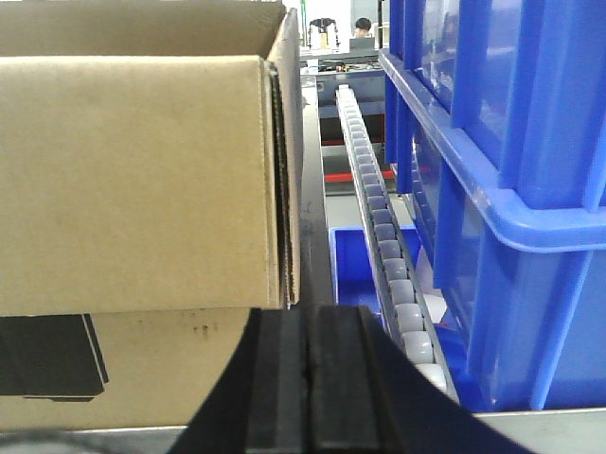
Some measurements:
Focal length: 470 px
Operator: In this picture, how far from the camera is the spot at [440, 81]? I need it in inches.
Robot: 16.6
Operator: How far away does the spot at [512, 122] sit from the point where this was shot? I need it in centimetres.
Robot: 25.5
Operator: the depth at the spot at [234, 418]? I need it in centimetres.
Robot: 7.4
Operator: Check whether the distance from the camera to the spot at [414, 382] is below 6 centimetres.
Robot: no
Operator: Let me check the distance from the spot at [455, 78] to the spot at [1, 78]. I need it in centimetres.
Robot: 28.3
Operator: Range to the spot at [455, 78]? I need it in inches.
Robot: 13.5
